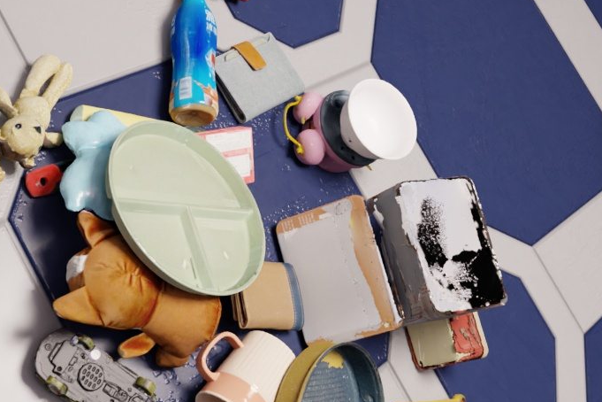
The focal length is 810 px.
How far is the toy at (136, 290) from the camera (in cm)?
90.7
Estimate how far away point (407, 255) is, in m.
0.97
